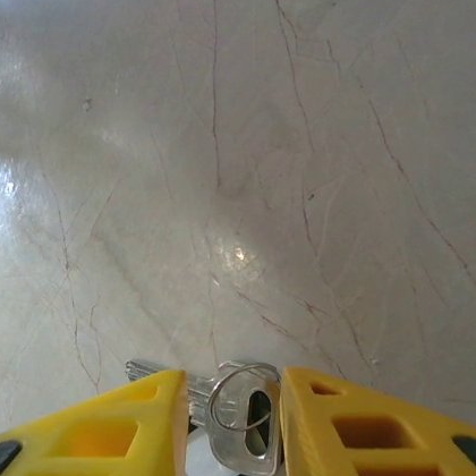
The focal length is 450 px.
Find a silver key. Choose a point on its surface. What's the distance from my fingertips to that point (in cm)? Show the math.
Where the fingertips would meet: at (233, 395), depth ~ 9.3 cm
Silver key: at (243, 387), depth ~ 10.6 cm
Ahead = object depth - fingertip depth = 10.6 - 9.3 = 1.3 cm
Right of the fingertips ~ 0.3 cm
Down from the fingertips ~ 0.3 cm
Straight-line distance = sqrt(ahead**2 + right**2 + down**2) = sqrt(1.3**2 + 0.3**2 + 0.3**2) = 1.4 cm
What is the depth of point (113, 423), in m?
0.072
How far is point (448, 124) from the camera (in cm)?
8.4
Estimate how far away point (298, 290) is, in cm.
10.2
